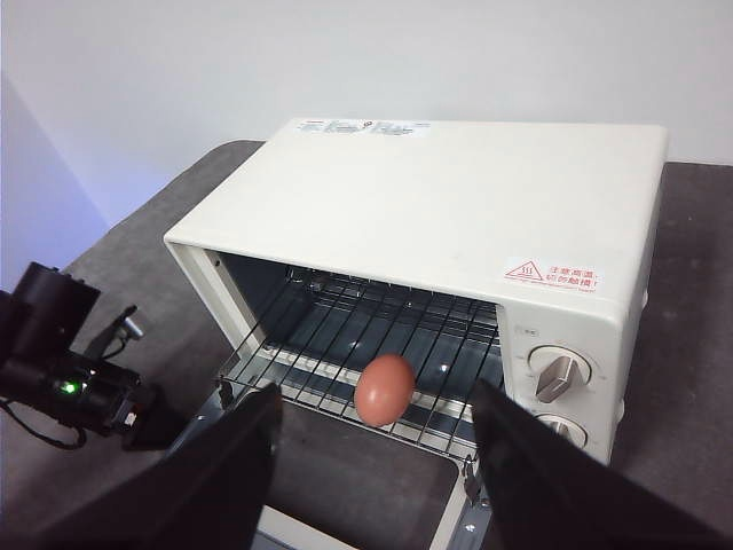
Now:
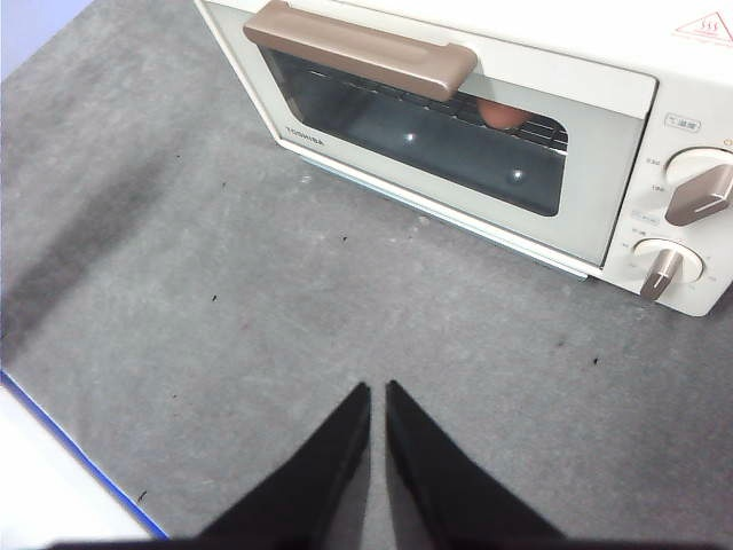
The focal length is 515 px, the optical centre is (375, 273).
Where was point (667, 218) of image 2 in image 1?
[537, 397]
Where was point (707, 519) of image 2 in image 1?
out of view
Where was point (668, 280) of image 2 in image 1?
hidden
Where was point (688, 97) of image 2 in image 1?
[523, 315]
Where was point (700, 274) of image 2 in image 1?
[585, 439]
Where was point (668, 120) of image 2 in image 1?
[518, 330]
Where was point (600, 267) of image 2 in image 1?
hidden
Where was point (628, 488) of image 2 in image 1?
out of view
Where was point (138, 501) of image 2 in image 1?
out of view
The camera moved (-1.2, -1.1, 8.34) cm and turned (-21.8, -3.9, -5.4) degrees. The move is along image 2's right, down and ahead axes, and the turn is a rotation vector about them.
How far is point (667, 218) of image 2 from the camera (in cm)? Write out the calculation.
Match in image 1: (537, 397)
Lens distortion: small
Corrected for the turn = (537, 397) rotated by (21.8, 3.9, 5.4) degrees = (569, 215)
Shift in x = 569 - 667 = -98 px
Pixels from centre = 569 - 375 = 194 px
Depth = (focal length * move right - pixels from centre * move ahead) / shift = (515 * (-1.2) - 194 * 8.34) / (-98) = (-618 - 1617.96) / (-98) = -2235.96 / (-98) = 22.8 cm
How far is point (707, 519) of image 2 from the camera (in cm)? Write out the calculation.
Match in image 1: out of view, so can't triangulate
Estimated depth: about 29.5 cm
